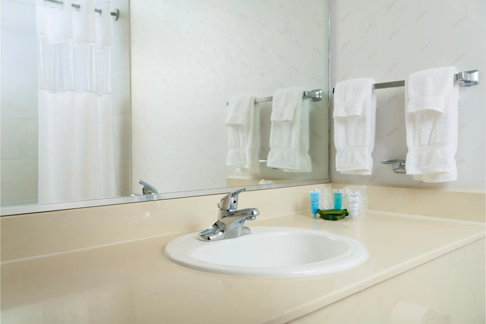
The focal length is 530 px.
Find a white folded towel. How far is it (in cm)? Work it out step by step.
Location: (432, 125)
Endpoints: (431, 181), (433, 68)
Size in pixels = √((433 − 431)² + (181 − 68)²) = 113 px
Actual size ≈ 33.8 cm
Depth = focal length × actual size ÷ size in pixels = 530 × 33.8 ÷ 113 = 158.5 cm
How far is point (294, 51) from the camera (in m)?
1.869
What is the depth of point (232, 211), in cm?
138.3
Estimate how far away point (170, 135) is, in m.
1.461
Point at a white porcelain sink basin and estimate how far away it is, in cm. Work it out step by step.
Location: (270, 252)
Endpoints: (165, 254), (368, 252)
Size in pixels = √((368 − 165)² + (254 − 252)²) = 203 px
Actual size ≈ 53.6 cm
Depth = focal length × actual size ÷ size in pixels = 530 × 53.6 ÷ 203 = 139.9 cm
